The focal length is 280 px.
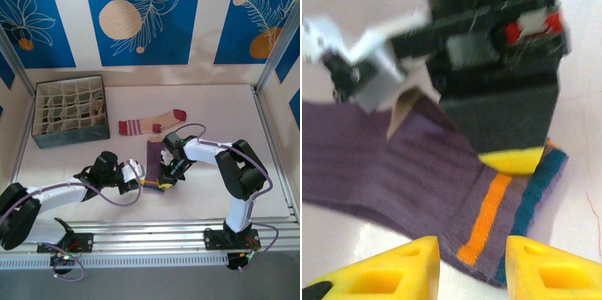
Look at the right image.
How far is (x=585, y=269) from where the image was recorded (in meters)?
0.067

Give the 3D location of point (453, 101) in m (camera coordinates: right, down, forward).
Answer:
(0.001, -0.023, 0.136)

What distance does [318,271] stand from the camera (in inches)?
7.07

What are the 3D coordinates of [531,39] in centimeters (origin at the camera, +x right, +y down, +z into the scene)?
(2.9, -4.0, 9.9)

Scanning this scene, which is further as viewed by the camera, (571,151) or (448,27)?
(571,151)

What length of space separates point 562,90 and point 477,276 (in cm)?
15.1

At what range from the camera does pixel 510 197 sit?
153 millimetres

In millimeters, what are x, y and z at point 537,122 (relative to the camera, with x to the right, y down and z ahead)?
(41, -13, 132)

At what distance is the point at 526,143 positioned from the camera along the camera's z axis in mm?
141

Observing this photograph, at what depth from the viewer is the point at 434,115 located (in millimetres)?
188

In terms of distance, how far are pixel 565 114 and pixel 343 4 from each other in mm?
279

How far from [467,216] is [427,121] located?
0.226 ft

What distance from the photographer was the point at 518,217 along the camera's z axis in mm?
147

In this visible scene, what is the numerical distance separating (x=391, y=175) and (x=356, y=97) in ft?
0.178

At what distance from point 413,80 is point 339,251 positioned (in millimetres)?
146

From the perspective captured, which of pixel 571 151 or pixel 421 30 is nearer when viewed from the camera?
pixel 421 30

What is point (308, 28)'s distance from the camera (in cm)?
13.3

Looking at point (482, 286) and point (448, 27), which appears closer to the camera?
point (448, 27)

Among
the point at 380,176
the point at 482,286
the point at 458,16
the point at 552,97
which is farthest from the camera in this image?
the point at 380,176

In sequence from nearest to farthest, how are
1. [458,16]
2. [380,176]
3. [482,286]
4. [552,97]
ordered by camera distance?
[458,16] → [552,97] → [482,286] → [380,176]

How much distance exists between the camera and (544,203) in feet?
0.580

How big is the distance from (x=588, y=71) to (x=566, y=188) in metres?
0.106

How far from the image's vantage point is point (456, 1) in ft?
0.376
